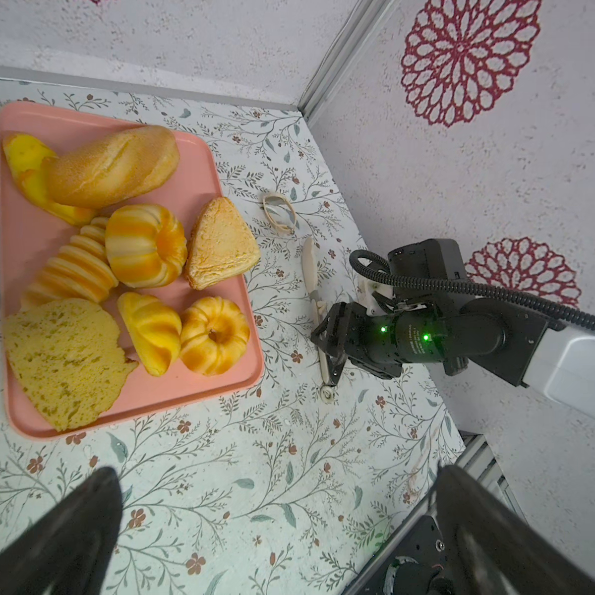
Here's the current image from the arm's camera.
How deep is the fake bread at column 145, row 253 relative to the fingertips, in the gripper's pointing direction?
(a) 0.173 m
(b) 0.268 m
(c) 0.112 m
(b)
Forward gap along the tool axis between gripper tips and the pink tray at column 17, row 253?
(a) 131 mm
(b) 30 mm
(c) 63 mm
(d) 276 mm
(d)
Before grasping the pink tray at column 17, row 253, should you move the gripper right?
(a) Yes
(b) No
(b)
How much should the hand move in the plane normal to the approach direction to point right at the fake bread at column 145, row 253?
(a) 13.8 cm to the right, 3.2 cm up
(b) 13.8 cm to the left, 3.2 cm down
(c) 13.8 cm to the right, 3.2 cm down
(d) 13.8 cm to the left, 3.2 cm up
(b)
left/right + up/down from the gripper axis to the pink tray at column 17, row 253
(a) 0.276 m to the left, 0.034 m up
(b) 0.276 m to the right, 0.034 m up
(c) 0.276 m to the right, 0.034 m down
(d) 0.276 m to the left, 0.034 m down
(d)
